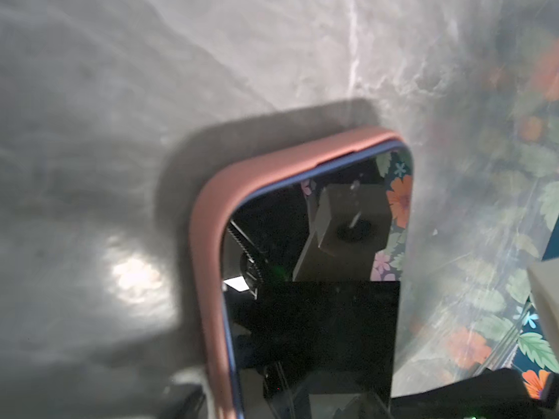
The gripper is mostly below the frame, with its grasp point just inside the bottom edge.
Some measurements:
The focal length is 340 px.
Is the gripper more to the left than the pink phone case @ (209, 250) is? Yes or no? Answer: no
